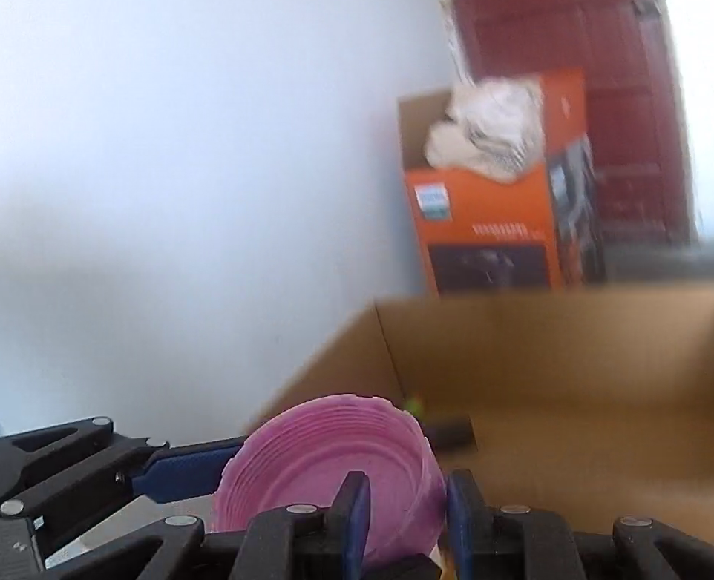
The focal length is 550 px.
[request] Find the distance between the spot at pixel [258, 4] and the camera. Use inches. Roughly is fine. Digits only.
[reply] 46
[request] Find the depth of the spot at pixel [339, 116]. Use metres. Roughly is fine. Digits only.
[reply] 1.43
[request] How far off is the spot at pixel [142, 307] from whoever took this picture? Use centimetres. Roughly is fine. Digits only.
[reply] 94
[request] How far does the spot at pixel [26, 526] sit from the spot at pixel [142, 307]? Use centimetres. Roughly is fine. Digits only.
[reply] 88
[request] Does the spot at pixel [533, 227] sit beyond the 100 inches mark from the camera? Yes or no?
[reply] No
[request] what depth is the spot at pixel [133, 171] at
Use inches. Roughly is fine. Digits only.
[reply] 37
